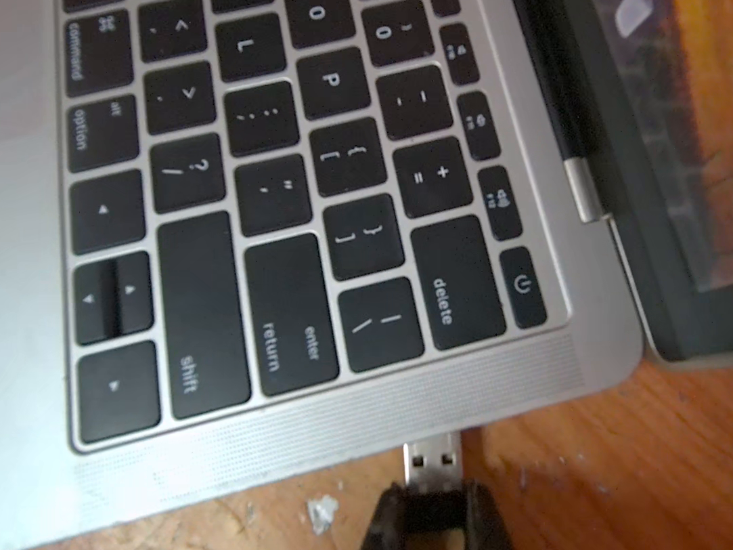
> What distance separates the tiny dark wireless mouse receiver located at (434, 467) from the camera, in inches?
3.7 in
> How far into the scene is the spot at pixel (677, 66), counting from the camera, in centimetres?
7.1 cm
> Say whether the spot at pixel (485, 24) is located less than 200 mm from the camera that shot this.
Yes
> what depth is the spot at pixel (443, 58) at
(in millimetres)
111 mm
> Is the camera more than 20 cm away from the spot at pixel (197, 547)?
No
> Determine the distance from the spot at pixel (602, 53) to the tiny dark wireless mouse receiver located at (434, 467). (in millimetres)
89 mm
